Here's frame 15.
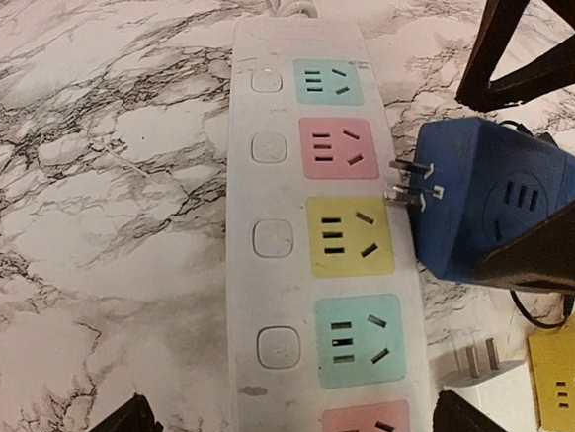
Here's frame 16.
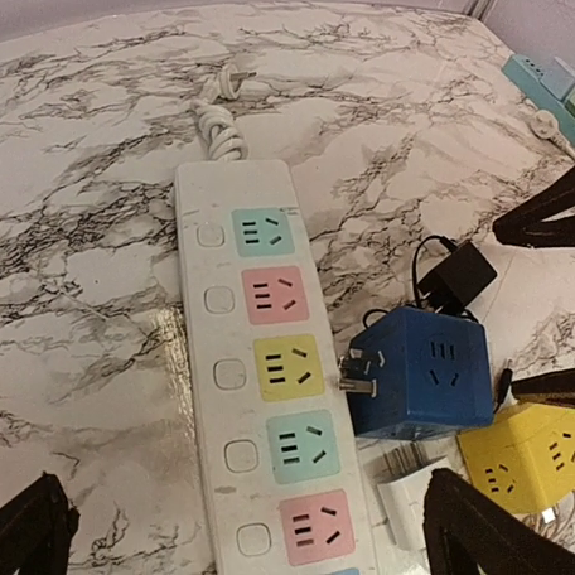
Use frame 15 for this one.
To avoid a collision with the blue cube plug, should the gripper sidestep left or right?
Left

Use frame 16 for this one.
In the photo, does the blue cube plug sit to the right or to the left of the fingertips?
Right

